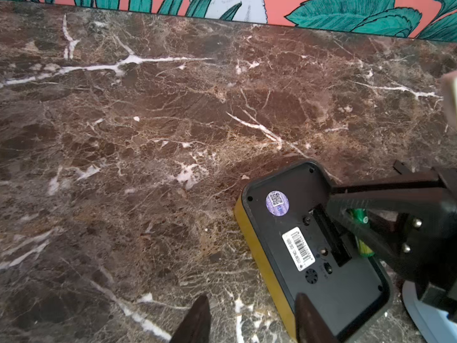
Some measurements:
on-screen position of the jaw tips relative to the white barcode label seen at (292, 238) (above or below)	below
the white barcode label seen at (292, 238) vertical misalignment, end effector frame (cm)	down 4.0
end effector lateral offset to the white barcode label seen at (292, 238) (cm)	right 3.8
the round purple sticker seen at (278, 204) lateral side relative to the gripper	right
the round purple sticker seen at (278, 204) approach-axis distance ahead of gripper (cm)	11.0
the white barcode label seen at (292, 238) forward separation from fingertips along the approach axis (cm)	9.0
